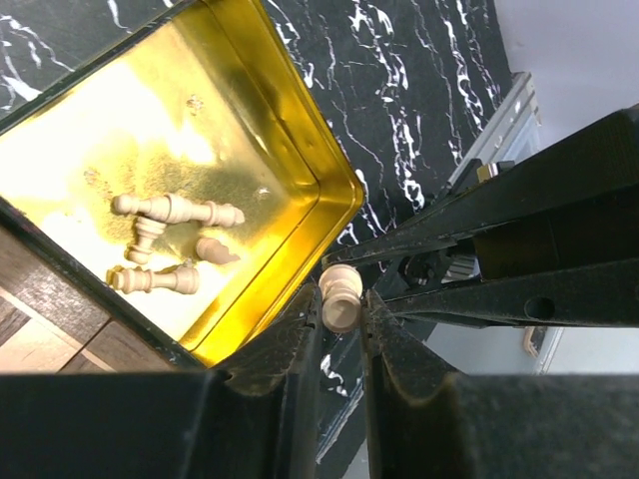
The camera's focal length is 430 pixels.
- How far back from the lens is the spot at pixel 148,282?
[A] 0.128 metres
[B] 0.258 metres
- B
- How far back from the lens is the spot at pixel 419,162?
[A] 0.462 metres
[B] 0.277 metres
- A
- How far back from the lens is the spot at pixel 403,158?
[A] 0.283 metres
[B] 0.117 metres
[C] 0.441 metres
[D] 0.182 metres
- C
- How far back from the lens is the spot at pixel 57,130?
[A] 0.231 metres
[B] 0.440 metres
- A
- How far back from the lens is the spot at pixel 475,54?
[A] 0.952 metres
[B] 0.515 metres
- B
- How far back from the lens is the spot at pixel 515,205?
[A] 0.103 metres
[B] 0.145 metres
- B
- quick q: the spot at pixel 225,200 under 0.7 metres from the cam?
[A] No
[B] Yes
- B
